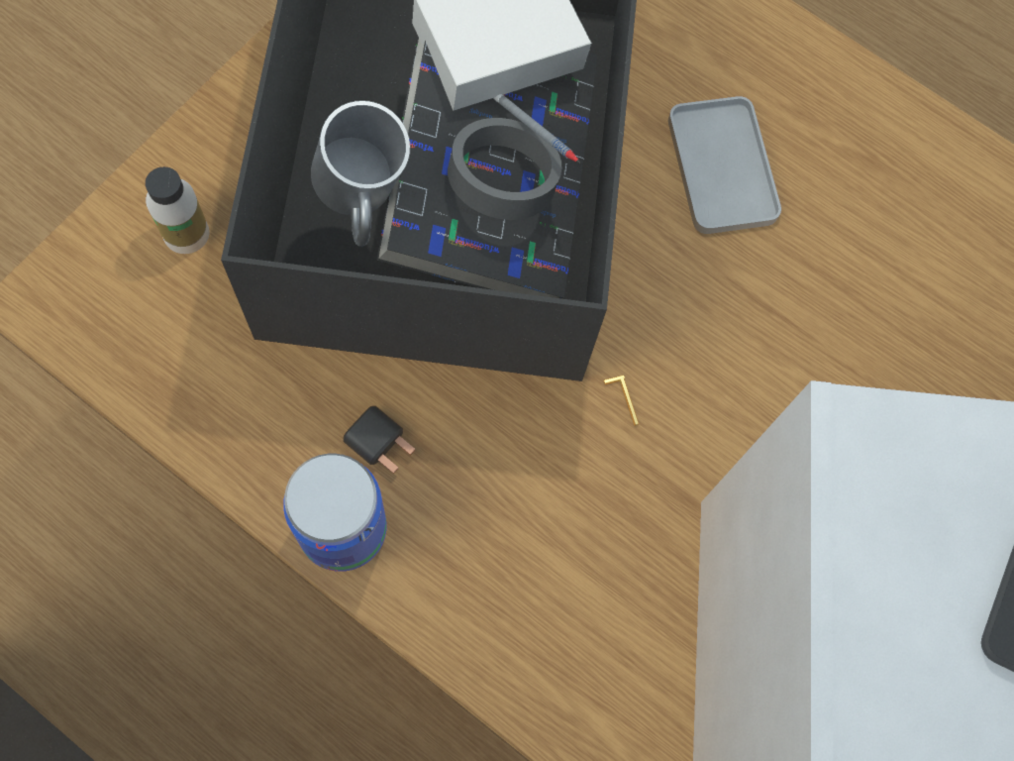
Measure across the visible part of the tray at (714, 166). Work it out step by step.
Physical span ≈ 8.7 cm
Edges: (682, 175), (765, 154)
Apparent span = √((765 − 682)² + (175 − 154)²) = 86 px
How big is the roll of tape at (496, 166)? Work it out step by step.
Physical span ≈ 9.1 cm
Edges: (451, 151), (555, 186)
Apparent span = √((555 − 451)² + (186 − 151)²) = 110 px
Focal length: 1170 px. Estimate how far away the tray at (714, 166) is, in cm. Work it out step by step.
Depth = focal length × physical span ÷ apparent span = 1170 × 8.7 ÷ 86 = 118.4 cm
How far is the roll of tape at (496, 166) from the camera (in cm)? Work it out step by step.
Depth = focal length × physical span ÷ apparent span = 1170 × 9.1 ÷ 110 = 96.8 cm
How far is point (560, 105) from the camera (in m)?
1.057
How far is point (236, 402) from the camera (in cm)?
104.5
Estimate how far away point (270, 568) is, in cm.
163.0
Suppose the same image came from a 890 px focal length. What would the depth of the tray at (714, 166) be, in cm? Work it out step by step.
Depth = focal length × physical span ÷ apparent span = 890 × 8.7 ÷ 86 = 90.0 cm
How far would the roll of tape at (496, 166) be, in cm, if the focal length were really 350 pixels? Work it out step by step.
Depth = focal length × physical span ÷ apparent span = 350 × 9.1 ÷ 110 = 29.0 cm
